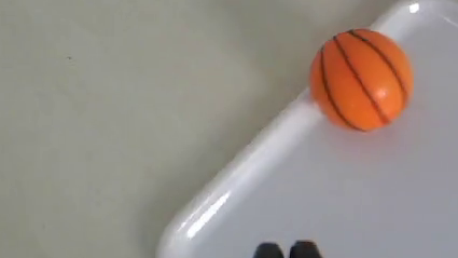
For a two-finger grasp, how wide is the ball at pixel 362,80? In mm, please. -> 58
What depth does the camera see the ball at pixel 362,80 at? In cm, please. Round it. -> 28
